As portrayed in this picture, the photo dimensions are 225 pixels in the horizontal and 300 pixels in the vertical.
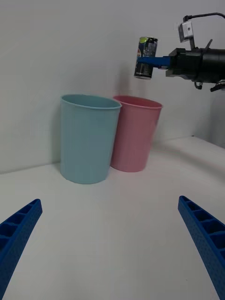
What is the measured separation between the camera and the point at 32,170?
52.2 cm

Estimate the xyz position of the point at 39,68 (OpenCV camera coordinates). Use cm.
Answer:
(-18.2, -20.8, 46.4)

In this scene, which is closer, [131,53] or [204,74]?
[204,74]

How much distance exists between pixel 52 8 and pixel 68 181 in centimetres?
42.9

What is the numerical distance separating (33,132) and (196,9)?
777 millimetres

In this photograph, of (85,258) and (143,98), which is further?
(143,98)

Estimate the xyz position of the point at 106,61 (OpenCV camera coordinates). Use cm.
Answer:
(-1.7, -27.4, 56.2)

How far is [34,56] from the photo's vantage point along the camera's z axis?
449mm

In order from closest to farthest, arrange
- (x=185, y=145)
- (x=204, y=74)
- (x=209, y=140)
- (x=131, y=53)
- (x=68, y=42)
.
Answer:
(x=204, y=74) < (x=68, y=42) < (x=131, y=53) < (x=185, y=145) < (x=209, y=140)

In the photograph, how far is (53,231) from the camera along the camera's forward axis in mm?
343

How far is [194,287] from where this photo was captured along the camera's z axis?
28.1 centimetres

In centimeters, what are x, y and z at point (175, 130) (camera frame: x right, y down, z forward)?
(31.5, -10.1, 90.9)

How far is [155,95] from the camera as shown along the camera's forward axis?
0.734 m

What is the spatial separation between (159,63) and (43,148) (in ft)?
1.275

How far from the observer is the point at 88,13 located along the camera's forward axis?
1.595 feet

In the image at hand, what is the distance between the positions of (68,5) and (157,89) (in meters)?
0.413

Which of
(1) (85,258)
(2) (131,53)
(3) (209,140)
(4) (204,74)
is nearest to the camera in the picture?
(1) (85,258)

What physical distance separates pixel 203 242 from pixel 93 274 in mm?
241

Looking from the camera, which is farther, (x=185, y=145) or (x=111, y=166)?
(x=185, y=145)

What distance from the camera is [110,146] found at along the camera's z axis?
48.7 cm

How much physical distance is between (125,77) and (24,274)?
585 millimetres

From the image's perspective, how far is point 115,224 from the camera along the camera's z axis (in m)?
0.376

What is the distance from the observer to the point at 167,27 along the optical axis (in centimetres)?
65.6
